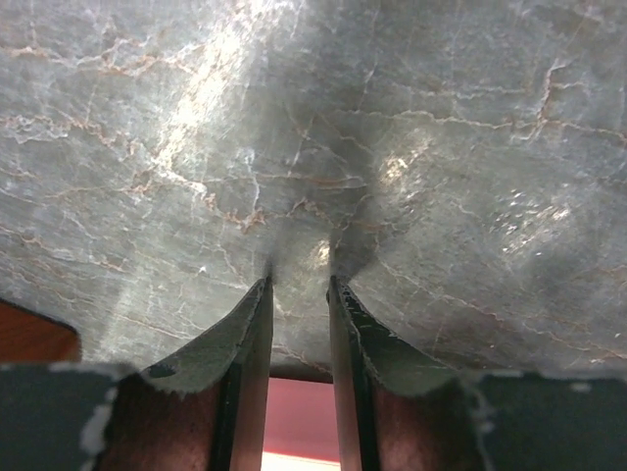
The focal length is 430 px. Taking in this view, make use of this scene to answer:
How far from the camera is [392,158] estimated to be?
0.127 metres

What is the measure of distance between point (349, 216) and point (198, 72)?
6.2cm

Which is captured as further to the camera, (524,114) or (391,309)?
(391,309)

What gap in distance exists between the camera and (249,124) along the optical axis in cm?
12.2

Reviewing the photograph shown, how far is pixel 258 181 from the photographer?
0.430 feet

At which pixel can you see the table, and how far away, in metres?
(472,147), 0.124 metres

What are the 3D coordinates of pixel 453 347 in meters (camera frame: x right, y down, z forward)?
(0.055, 0.044, 0.167)

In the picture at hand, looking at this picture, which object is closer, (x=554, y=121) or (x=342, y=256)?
(x=554, y=121)

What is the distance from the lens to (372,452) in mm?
61

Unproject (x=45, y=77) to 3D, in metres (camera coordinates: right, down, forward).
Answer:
(-0.074, -0.044, 0.116)

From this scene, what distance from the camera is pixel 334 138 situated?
124mm

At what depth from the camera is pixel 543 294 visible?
152 millimetres

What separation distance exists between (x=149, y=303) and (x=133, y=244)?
0.027m

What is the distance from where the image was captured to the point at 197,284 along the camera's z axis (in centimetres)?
15.3

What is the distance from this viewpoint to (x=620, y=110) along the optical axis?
11.8cm

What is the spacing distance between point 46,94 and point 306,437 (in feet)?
0.453

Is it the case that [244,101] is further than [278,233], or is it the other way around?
[278,233]

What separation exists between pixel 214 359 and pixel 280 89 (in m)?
0.074
